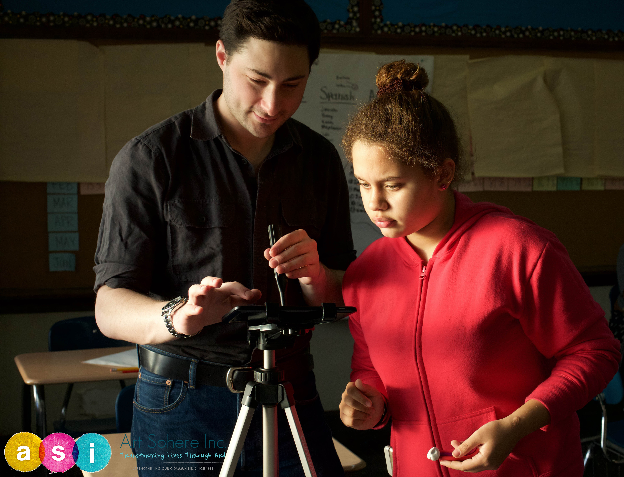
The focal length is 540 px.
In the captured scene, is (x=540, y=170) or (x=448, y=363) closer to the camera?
(x=448, y=363)

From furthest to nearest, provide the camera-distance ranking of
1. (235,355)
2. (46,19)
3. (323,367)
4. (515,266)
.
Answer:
(323,367) > (46,19) > (235,355) > (515,266)

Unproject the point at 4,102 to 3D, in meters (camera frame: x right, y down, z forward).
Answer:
(-1.57, -0.69, 2.74)

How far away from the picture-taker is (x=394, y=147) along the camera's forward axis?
3.12 ft

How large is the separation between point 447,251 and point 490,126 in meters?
2.52

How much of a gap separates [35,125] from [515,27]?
2776 millimetres

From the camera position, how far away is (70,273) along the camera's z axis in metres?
2.87

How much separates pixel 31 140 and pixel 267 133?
2126mm

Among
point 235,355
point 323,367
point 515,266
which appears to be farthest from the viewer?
point 323,367

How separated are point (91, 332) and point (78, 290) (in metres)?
0.27

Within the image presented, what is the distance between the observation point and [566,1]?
10.7 ft

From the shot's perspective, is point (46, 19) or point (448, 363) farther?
point (46, 19)

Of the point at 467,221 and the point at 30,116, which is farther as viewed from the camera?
the point at 30,116

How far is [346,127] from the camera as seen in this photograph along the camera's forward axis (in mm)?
1154

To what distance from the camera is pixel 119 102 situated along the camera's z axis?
2.85 metres

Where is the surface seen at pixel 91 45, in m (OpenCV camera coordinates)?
(-1.15, -1.00, 2.79)

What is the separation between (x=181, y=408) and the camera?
1134 millimetres

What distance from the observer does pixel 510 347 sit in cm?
94

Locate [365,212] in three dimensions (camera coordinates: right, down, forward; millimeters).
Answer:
(305, -147, 3049)

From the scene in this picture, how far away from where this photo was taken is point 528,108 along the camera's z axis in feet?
10.8

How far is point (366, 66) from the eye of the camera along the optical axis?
122 inches

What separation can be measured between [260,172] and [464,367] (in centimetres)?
61

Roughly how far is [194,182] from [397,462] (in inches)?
28.3
